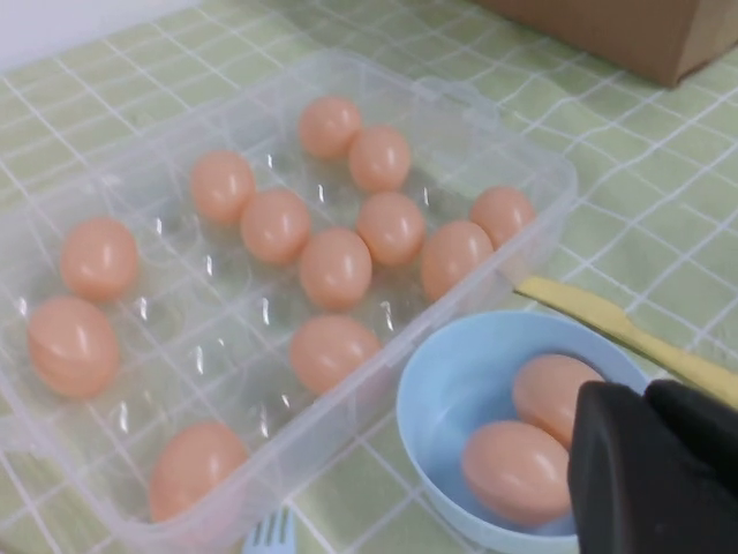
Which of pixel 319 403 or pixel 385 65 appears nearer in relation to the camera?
pixel 319 403

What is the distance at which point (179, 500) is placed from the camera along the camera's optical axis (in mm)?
301

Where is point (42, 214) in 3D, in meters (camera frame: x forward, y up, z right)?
(0.448, 0.044, -0.208)

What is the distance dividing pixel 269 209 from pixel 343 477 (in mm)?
171

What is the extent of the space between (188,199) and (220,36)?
278 mm

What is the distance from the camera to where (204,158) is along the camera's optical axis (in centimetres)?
47.0

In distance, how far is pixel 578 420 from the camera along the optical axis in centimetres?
11.7

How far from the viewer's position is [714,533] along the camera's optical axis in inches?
2.76

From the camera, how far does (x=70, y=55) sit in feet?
2.260

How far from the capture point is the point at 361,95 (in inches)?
22.02

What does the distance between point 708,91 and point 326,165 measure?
1.121 feet

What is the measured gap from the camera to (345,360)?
356mm

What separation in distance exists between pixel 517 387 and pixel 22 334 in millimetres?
283

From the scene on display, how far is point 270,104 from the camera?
539 millimetres

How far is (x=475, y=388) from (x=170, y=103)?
1.288 feet

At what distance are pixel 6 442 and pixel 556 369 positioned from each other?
28.7cm

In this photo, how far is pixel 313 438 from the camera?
0.321 meters

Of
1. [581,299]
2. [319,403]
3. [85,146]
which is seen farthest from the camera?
[85,146]

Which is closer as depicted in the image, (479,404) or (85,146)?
(479,404)

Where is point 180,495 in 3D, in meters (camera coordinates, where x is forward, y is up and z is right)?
(0.303, -0.091, -0.082)

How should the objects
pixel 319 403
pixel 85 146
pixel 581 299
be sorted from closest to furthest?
pixel 319 403 < pixel 581 299 < pixel 85 146

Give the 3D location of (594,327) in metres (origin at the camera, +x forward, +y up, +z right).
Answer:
(0.421, -0.026, 0.133)
